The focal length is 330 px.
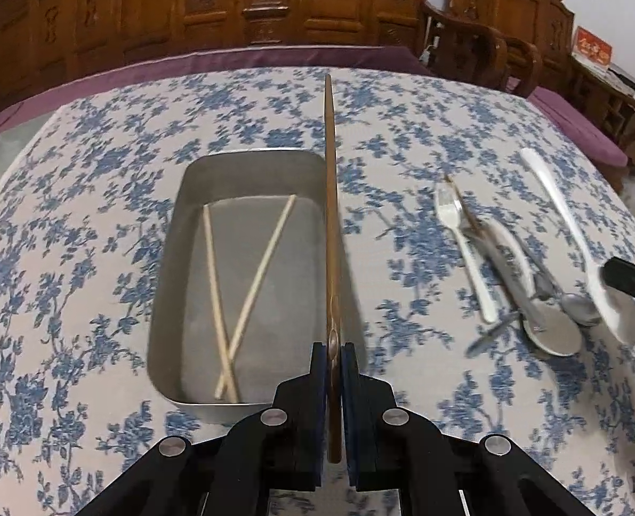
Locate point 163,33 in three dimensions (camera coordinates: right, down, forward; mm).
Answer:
(-576, -831, 906)

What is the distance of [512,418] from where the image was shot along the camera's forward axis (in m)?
0.19

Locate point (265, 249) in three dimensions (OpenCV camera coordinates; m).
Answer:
(-0.043, -0.007, 0.271)

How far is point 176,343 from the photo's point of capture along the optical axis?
0.662ft

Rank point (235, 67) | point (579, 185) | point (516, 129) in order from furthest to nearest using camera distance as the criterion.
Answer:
1. point (235, 67)
2. point (516, 129)
3. point (579, 185)

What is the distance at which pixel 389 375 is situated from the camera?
212 millimetres

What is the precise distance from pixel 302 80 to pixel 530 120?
1.528ft

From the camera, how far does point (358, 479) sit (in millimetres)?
63

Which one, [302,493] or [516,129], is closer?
[302,493]

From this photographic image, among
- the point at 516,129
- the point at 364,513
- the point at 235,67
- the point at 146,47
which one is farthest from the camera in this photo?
the point at 146,47

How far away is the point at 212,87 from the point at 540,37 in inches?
57.79

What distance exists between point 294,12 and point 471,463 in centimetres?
128.7

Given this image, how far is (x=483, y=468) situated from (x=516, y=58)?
1112mm

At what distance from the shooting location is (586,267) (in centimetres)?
16.5

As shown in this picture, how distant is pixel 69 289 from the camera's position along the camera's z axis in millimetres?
235

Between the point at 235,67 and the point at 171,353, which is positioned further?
the point at 235,67

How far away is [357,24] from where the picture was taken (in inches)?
38.64

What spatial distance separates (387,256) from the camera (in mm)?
277

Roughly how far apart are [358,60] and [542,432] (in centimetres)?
106.0

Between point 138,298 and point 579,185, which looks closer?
point 138,298

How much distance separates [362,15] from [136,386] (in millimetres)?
1282

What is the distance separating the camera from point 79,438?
0.16 meters

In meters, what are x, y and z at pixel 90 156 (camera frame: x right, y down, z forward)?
(-0.316, -0.143, 0.361)
